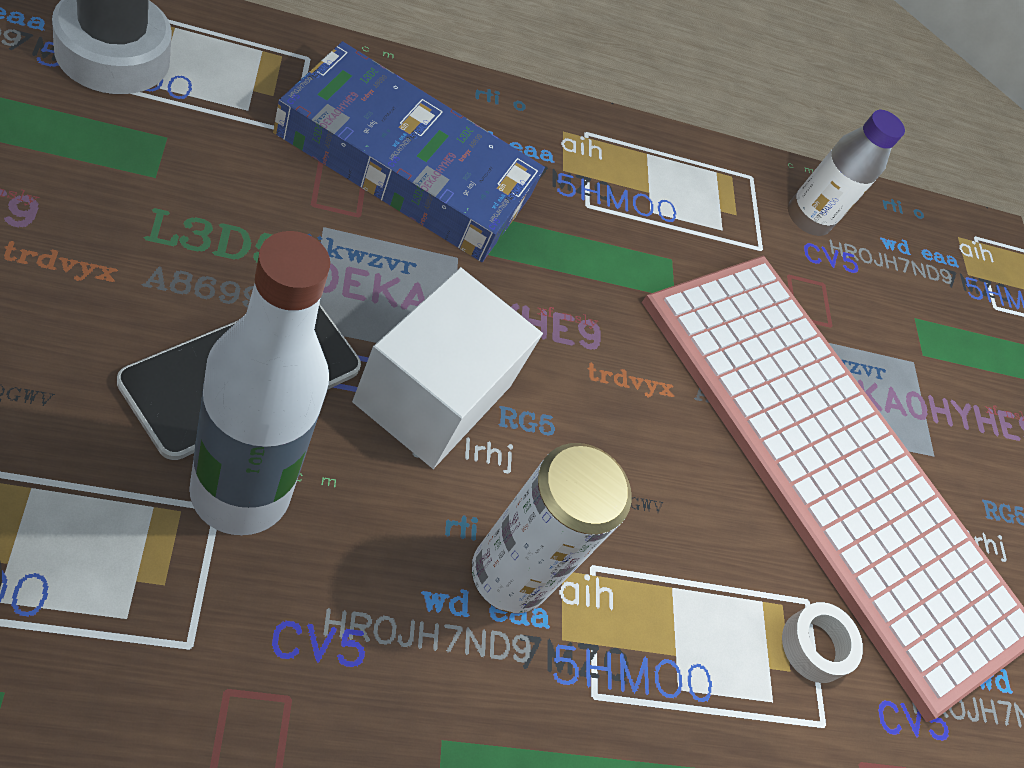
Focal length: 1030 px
(1) Work out whether the can located at (551, 527) or the box located at (444, 366) is the more distant one.
Solution: box
(2) Camera distance of the keyboard located at (845, 482), in cm? Leave out the unit.
Solution: 75.6
(3) Can you tell if point (92, 470) is more than 100 cm away from the camera? True or false?
Solution: False.
(4) How far is point (271, 450) from me, looking through this camera, in cm? Leave out the unit.
Solution: 52.3
(5) Does point (16, 185) lie farther from the camera than point (474, 54)? True or false?
Solution: False.
(6) How far are the can located at (551, 527) and the keyboard located at (845, 482) from each other, in cm? Leave out the unit.
Solution: 31.1
(7) Find the depth of point (394, 82). Answer in cm. Leave out the unit.
Solution: 79.5
(8) Depth reading at point (174, 413), in cm? Leave out the unit.
Solution: 62.8
